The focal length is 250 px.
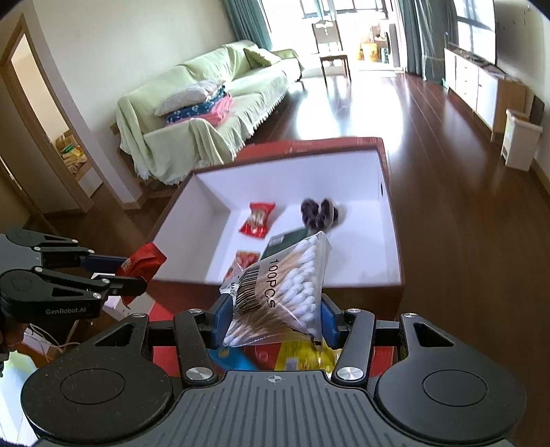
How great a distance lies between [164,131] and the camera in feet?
4.70

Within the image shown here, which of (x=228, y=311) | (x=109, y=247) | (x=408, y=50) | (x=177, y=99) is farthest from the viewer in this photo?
(x=408, y=50)

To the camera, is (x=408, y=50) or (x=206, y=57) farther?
(x=408, y=50)

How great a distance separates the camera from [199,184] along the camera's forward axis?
0.49 metres

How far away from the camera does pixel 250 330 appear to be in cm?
12.5

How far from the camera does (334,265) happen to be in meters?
0.37

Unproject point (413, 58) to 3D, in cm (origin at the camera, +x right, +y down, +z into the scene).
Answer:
(200.4, -260.5, 263.3)

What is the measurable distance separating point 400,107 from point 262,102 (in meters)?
1.40

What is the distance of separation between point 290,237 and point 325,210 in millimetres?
71

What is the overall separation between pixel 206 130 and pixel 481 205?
169.3 centimetres

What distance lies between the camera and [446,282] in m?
0.95

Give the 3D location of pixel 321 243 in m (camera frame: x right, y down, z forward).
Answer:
(0.026, 0.003, 0.140)

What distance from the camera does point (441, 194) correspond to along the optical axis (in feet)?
4.21

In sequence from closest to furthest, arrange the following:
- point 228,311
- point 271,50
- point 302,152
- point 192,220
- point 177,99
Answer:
1. point 228,311
2. point 302,152
3. point 192,220
4. point 177,99
5. point 271,50

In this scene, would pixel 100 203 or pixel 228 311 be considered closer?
pixel 228 311

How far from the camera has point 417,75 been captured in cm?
280.9

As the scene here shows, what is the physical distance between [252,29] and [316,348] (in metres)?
4.18

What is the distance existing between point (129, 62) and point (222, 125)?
1.17 meters

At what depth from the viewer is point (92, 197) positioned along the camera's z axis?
8.404 feet

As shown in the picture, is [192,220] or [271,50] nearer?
[192,220]

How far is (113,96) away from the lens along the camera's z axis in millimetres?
1516

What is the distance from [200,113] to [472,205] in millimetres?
1833

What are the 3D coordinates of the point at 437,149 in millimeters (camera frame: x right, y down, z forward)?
(1222, -672, 1565)
